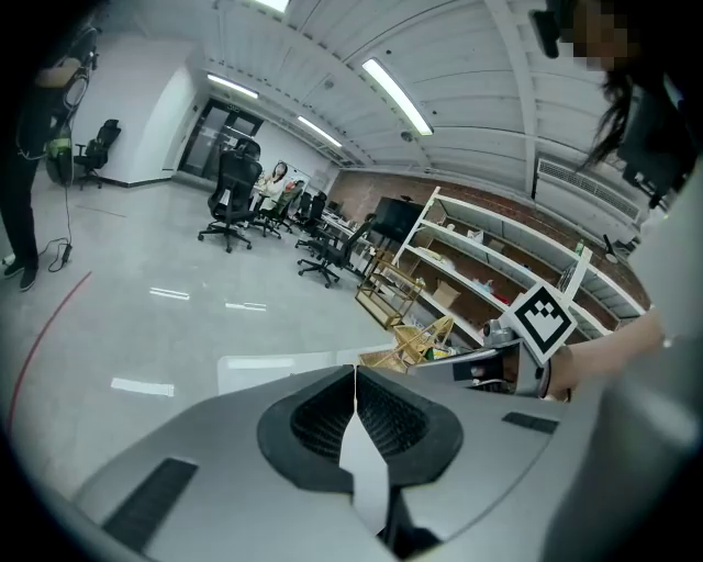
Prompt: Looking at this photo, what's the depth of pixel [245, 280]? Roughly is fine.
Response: 136 cm, roughly.

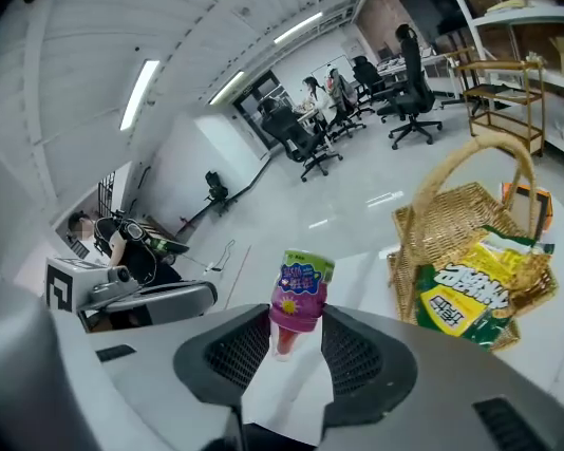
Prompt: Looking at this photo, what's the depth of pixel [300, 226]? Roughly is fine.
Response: 158 cm, roughly.

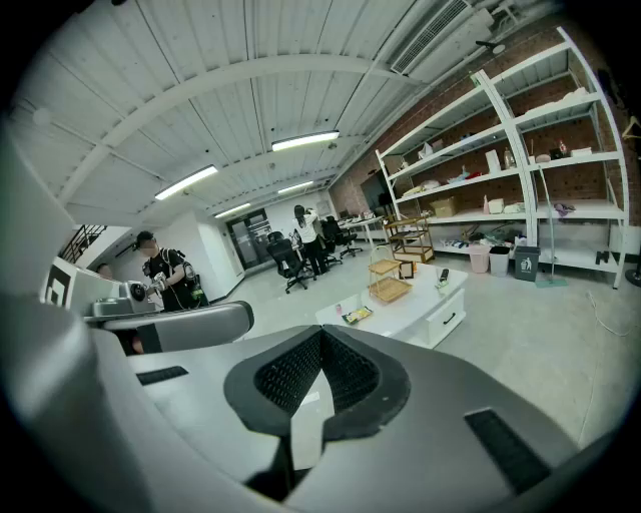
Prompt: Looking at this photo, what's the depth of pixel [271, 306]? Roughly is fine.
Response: 248 cm, roughly.

